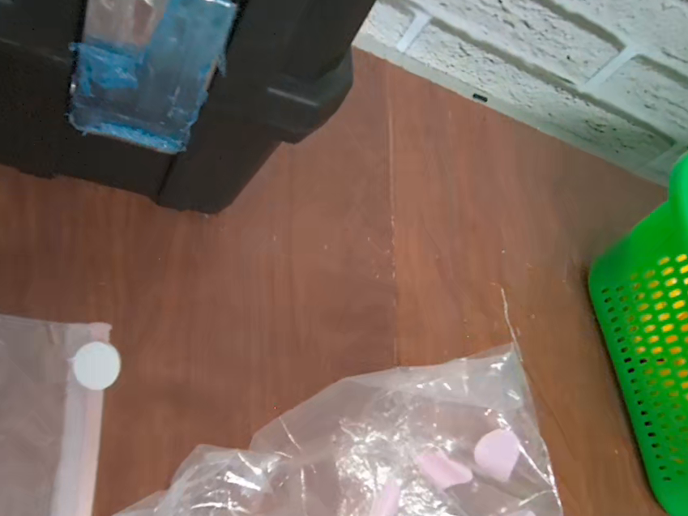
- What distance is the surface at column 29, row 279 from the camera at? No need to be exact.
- About 24 cm from the camera.
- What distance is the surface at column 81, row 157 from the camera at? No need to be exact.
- About 25 cm from the camera.
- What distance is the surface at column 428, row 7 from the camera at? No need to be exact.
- About 50 cm from the camera.
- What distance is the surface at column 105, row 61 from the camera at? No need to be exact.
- About 19 cm from the camera.
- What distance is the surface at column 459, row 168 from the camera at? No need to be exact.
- About 44 cm from the camera.
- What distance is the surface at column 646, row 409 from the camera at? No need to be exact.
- About 40 cm from the camera.
